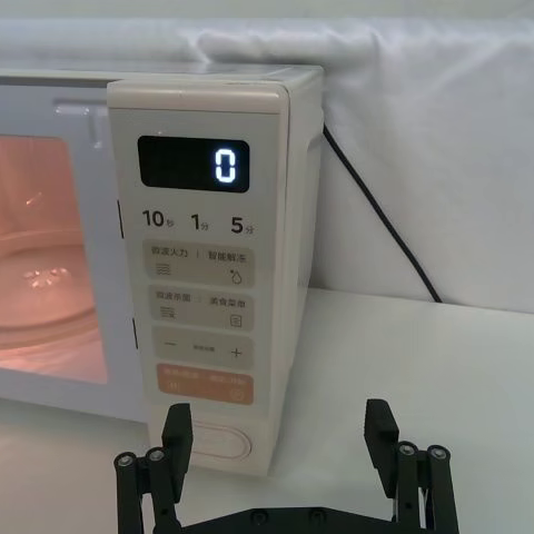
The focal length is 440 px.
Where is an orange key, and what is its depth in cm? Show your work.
Position in the image: (204, 385)
Opposite edges: (157, 377), (252, 390)
Size in pixels = √((252 − 157)² + (390 − 377)²) = 96 px
True size ≈ 5.8 cm
Distance from the camera = focal length × true size ÷ size in pixels = 440 × 5.8 ÷ 96 = 26.6 cm
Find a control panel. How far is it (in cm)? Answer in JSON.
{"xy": [197, 256], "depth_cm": 22.2}
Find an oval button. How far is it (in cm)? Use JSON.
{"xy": [216, 442], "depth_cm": 28.0}
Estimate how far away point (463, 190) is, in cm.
45.5
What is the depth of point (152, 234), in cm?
22.1
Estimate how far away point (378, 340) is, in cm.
45.5
